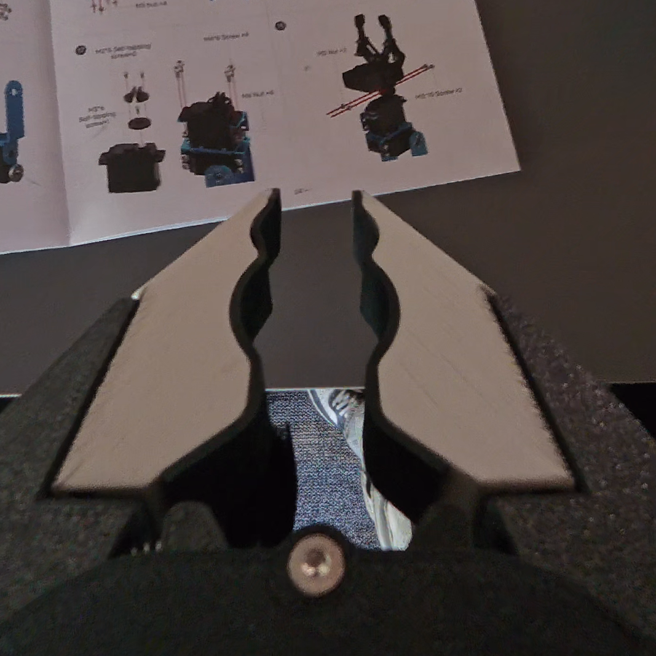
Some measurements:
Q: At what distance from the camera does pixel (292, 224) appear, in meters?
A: 0.221 m.
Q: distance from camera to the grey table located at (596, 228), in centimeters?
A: 22.7 cm.
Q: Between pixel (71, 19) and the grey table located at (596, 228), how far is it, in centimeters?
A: 27.0 cm.
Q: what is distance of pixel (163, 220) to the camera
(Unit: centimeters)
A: 21.8 cm.
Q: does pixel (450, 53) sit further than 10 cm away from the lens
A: Yes.
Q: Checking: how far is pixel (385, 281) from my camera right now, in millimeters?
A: 100 mm.
